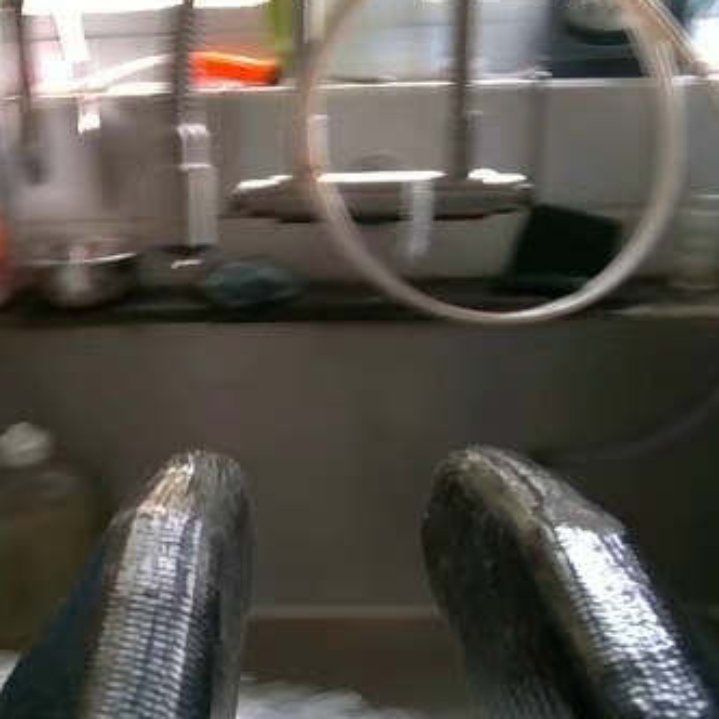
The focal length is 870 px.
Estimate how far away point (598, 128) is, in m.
0.556
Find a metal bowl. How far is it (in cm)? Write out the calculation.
Location: (85, 273)
Edge pixels: (22, 273), (135, 273)
Size in pixels = 135 - 22 = 113 px
Real size ≈ 7.4 cm
Depth = focal length · real size / size in pixels = 870 · 7.4 / 113 = 57.0 cm
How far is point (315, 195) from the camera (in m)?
0.527
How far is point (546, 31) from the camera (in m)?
0.594
